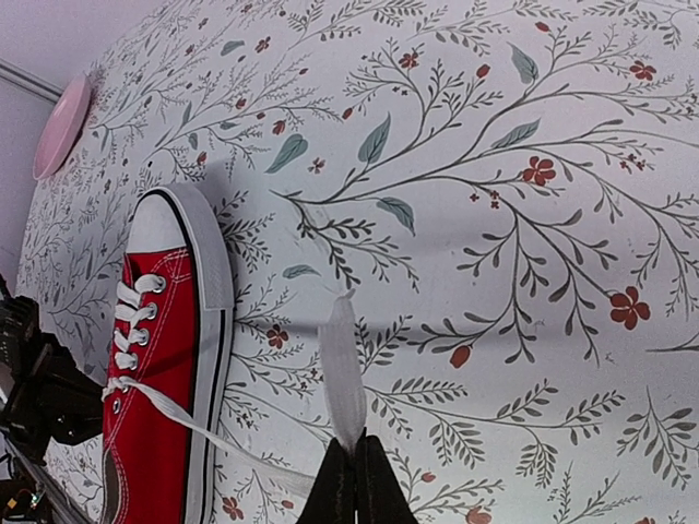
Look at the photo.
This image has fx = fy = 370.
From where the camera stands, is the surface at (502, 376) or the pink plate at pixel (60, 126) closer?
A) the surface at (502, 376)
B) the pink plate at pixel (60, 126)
A) the surface at (502, 376)
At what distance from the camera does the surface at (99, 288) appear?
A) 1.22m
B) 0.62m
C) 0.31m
C) 0.31m
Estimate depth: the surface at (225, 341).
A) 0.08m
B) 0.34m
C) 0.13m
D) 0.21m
D) 0.21m
